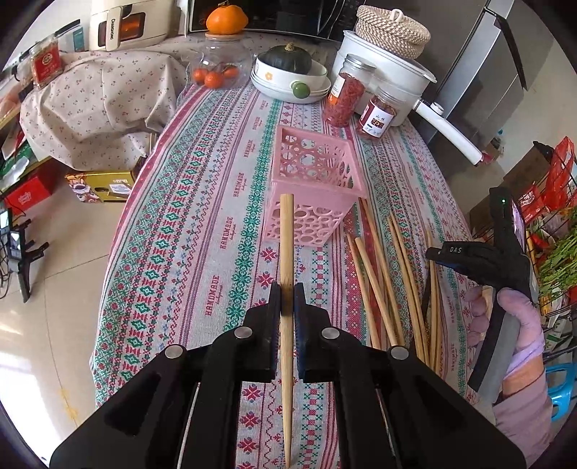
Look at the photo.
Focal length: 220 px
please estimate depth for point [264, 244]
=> 24.4 cm
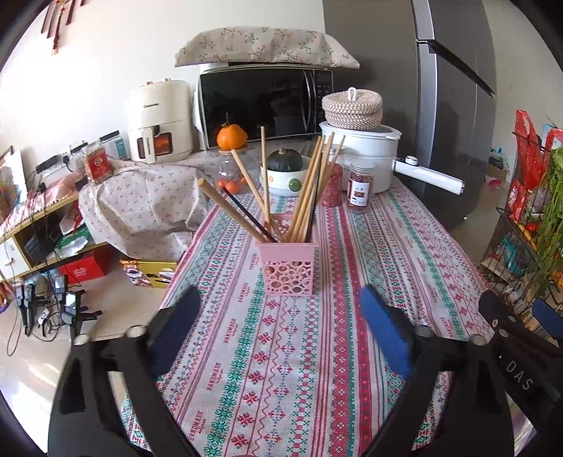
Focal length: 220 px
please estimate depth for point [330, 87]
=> 63.6 cm
